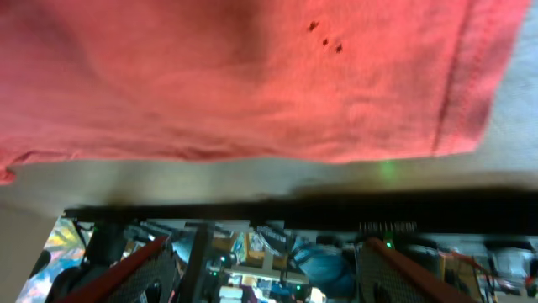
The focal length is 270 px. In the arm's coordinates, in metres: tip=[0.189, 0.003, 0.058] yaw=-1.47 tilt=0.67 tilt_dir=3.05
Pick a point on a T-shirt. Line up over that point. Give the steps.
T-shirt: pixel (329, 81)
Where the gripper would land: (290, 93)
Gap right in the image ≈ 0.015 m
Gap up in the image ≈ 0.012 m
Image right, in the arm's axes = (cos(yaw), sin(yaw)) = (cos(-1.47), sin(-1.47)) = (0.101, -0.995)
Image up, in the arm's axes = (-sin(yaw), cos(yaw)) = (0.995, 0.101)
Move = gap right × image right + gap up × image up = 0.015 × (0.101, -0.995) + 0.012 × (0.995, 0.101) = (0.013, -0.014) m
Goal = tip + move = (0.189, 0.003) + (0.013, -0.014) = (0.202, -0.011) m
Length of the move = √(0.013² + (-0.014)²) = 0.019 m
Lined up already (within 0.02 m)? 0.019 < 0.02, so yes
